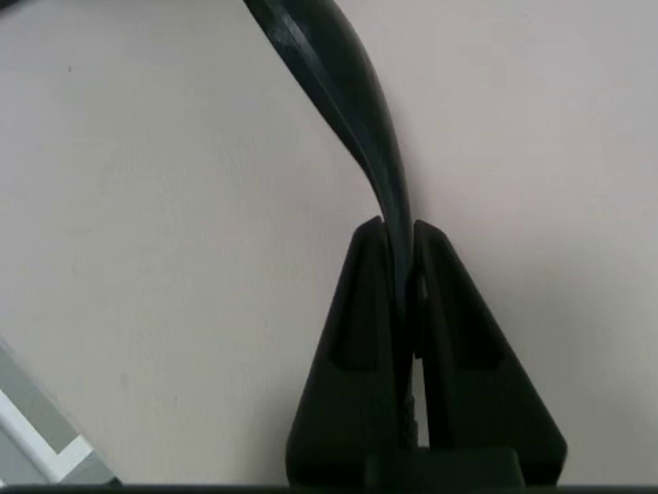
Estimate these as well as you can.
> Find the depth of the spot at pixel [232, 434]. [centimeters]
11.9 centimeters.
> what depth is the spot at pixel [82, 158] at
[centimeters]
13.2 centimeters.
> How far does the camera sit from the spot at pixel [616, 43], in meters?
0.142 meters.
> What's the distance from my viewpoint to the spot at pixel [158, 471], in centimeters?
11.8 centimeters.
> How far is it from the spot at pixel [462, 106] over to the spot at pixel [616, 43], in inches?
2.4 inches.
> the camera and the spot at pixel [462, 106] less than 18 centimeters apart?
Yes.
